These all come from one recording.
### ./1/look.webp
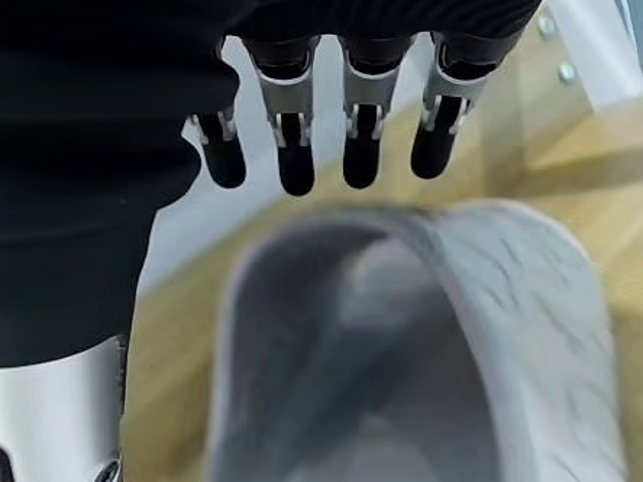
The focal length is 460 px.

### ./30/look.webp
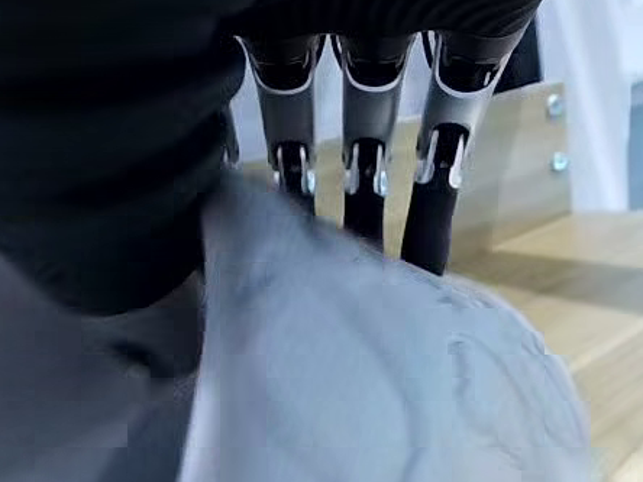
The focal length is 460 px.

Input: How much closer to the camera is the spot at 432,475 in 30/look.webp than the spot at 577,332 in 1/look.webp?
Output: 0.062 m.
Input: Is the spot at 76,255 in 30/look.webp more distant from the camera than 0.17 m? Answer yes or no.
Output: No.
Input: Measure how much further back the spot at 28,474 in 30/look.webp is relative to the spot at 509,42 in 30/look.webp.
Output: About 0.031 m.
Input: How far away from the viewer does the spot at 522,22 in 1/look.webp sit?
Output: About 0.088 m.
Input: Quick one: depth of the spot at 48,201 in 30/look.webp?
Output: About 0.063 m.
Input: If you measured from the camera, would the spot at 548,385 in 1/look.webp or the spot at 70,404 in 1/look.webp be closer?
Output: The spot at 70,404 in 1/look.webp.
